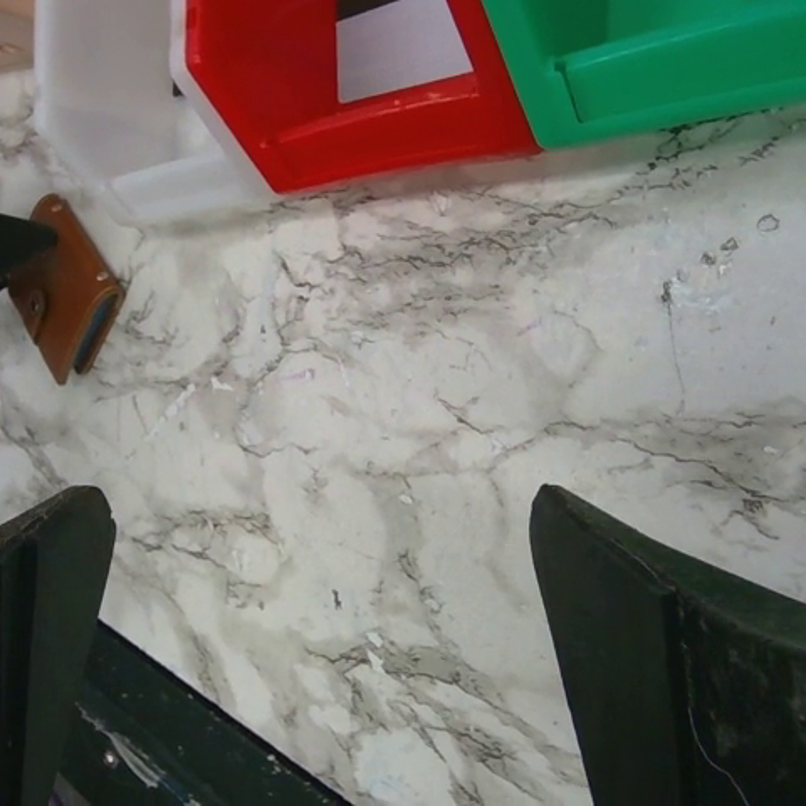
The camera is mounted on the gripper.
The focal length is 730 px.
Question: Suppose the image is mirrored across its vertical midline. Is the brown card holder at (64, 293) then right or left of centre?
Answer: right

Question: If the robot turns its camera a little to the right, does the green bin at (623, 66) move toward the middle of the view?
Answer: yes

